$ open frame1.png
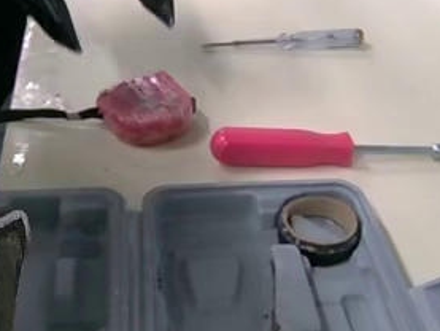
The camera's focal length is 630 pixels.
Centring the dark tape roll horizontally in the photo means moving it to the left.
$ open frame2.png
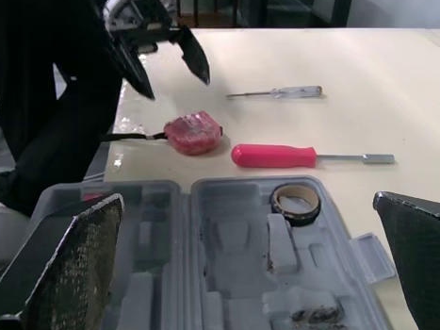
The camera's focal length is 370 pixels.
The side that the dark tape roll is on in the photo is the right.
